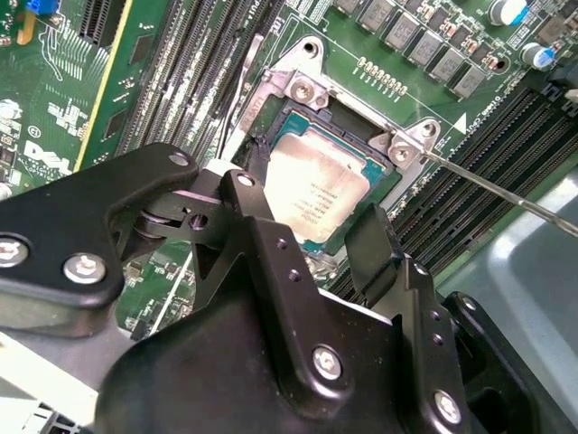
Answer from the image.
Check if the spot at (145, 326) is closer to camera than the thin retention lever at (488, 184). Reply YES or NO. NO
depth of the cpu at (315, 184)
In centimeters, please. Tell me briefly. The depth is 15.0 cm.
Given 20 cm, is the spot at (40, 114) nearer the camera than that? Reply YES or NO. YES
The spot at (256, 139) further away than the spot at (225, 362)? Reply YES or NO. YES
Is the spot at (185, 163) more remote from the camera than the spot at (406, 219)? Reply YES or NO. NO
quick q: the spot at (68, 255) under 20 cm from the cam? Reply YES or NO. YES
